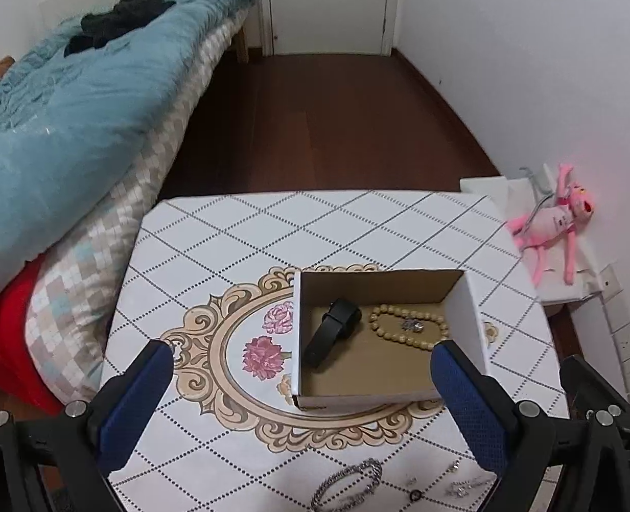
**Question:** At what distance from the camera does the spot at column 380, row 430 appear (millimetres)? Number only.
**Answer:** 277

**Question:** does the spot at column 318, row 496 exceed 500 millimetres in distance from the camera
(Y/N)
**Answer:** N.

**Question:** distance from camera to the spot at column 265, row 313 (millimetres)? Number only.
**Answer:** 349

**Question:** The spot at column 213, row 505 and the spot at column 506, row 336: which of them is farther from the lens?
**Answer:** spot at column 506, row 336

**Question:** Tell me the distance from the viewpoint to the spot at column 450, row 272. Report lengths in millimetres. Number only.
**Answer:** 305

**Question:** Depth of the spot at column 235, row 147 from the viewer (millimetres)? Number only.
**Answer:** 1235

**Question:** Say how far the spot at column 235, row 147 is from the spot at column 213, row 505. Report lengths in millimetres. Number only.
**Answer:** 1253

